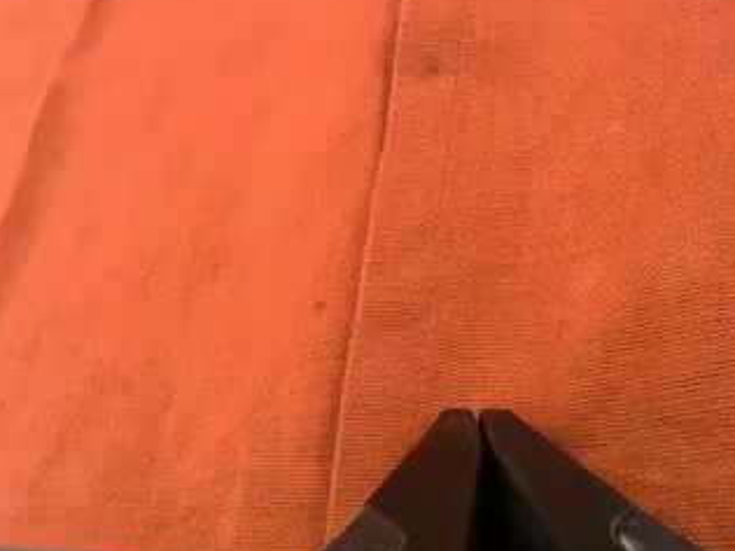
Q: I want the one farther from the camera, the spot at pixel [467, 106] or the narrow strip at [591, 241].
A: The spot at pixel [467, 106].
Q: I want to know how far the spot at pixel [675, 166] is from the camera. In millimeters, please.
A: 120 mm.
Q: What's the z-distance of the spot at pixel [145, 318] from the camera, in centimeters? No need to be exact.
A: 16 cm.
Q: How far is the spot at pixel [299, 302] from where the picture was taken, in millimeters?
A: 140 mm.
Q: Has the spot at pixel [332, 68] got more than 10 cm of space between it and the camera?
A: Yes.
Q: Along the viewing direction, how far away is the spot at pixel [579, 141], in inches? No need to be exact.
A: 5 in.
